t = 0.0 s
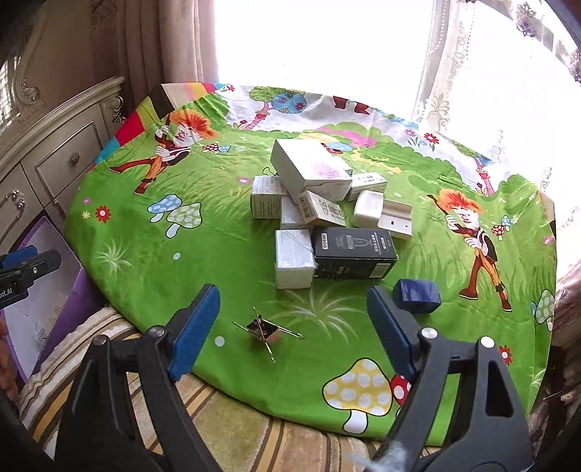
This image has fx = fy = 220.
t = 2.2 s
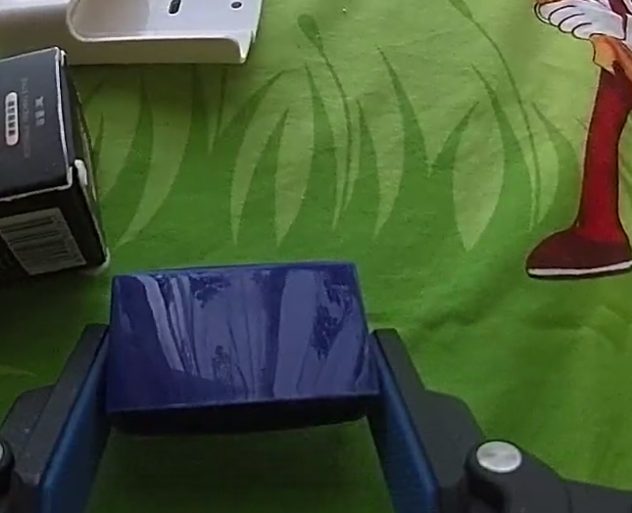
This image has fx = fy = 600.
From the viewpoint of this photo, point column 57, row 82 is 11.6 centimetres away.
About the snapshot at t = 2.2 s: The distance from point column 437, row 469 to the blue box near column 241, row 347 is 4.2 centimetres.
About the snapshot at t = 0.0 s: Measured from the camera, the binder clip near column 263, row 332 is 15.8 centimetres away.
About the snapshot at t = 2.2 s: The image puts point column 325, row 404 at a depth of 10.5 centimetres.
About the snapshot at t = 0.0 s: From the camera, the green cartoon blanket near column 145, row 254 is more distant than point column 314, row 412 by 9.8 centimetres.
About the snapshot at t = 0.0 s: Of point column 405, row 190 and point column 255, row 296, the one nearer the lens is point column 255, row 296.
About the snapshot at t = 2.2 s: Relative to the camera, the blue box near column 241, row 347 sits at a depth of 10.6 centimetres.
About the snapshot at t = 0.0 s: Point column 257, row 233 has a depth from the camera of 26.6 centimetres.
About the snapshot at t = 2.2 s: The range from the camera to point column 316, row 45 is 18.4 centimetres.
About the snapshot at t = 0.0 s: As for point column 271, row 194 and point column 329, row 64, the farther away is point column 329, row 64.
